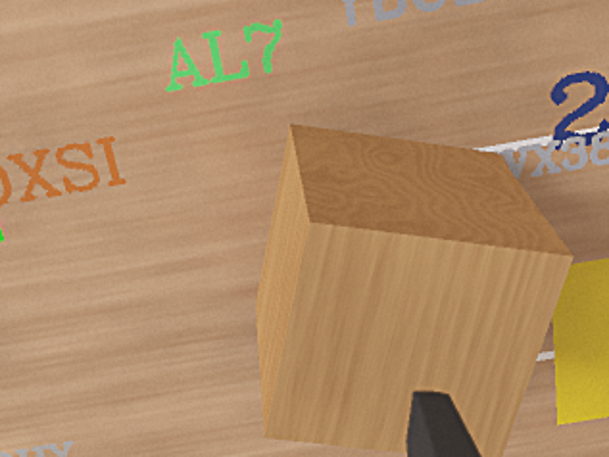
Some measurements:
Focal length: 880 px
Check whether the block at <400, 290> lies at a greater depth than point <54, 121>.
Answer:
No
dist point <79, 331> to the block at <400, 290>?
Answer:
0.107 m
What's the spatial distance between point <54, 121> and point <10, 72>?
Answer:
0.017 m
